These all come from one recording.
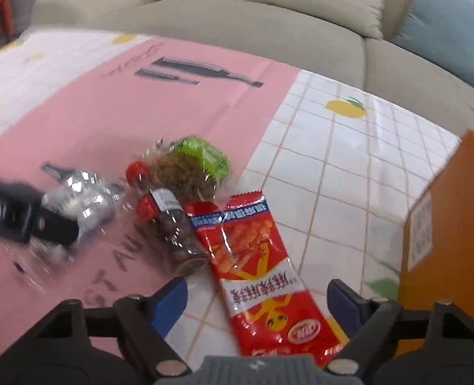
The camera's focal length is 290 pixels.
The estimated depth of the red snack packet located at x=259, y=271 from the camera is 18.5 cm.
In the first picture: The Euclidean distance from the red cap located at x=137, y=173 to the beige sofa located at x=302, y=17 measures 75.5 cm.
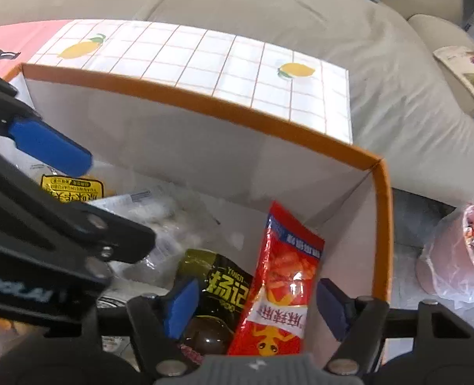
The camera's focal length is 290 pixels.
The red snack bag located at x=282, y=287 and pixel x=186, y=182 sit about 12.6 cm from each other.
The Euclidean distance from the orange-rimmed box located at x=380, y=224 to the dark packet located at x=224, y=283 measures 10.3 cm.
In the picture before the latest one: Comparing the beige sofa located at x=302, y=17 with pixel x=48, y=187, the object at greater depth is the beige sofa located at x=302, y=17.
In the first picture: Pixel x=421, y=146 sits 36.1 cm from the camera.
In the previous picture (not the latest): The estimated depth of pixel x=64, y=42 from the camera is 49.4 cm.
